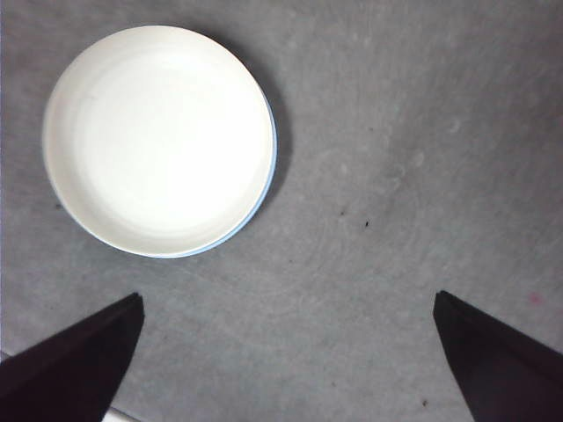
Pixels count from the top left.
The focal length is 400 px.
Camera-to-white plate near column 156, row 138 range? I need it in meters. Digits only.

0.372

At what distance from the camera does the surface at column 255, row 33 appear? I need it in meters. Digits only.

0.381

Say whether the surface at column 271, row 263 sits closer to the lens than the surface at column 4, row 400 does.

No

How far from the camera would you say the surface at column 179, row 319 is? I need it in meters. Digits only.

0.375

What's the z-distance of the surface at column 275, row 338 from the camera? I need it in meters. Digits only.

0.365

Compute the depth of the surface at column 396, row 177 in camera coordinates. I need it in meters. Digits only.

0.363

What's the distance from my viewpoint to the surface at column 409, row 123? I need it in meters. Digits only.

0.365

